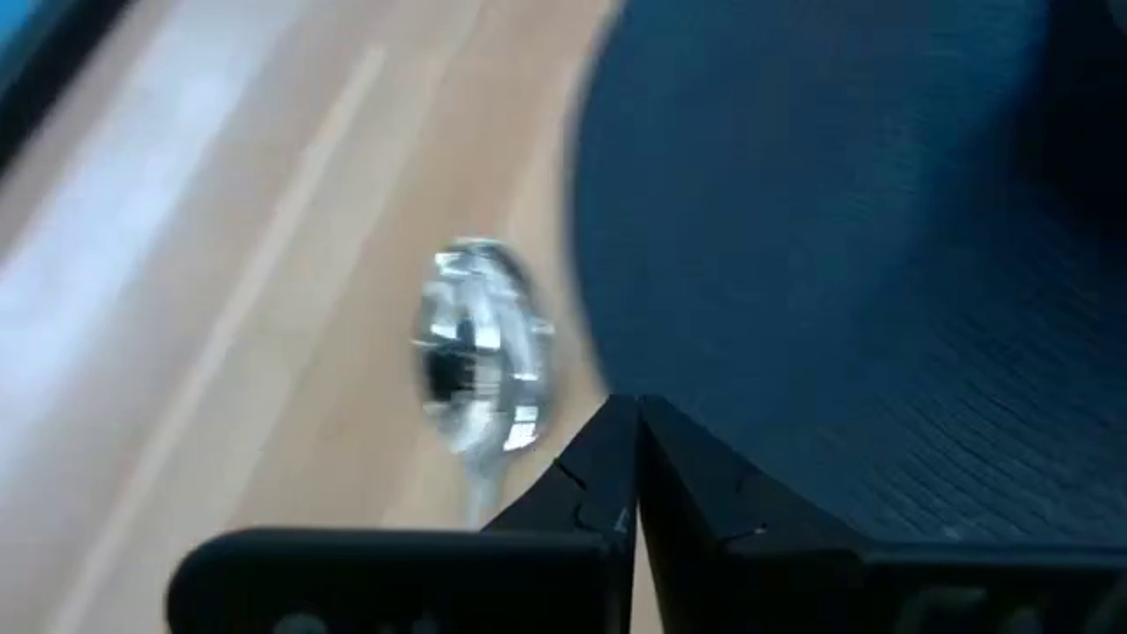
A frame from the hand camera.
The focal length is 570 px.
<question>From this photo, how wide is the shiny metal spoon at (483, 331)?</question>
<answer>4.1 centimeters</answer>
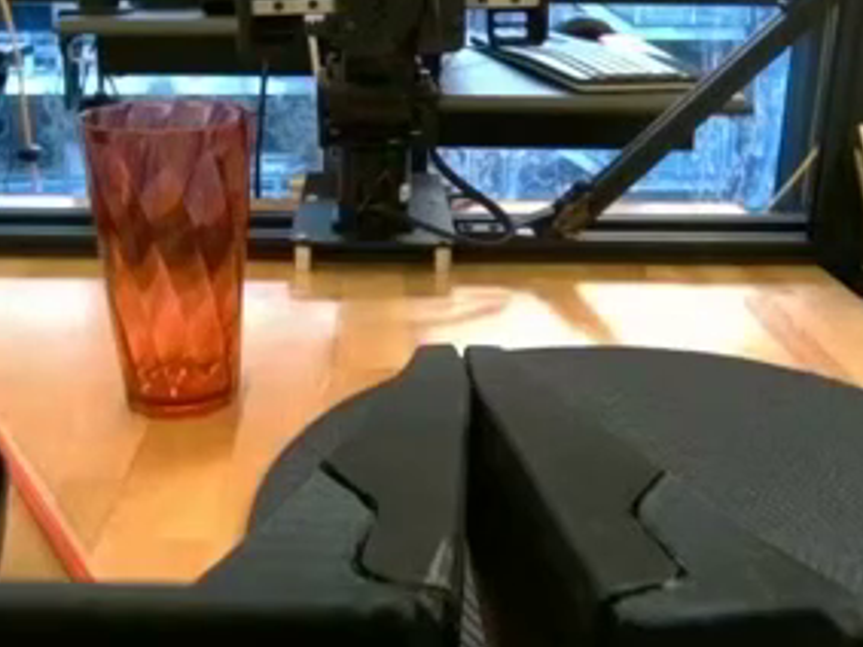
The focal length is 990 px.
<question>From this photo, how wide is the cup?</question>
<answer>7.5 centimeters</answer>
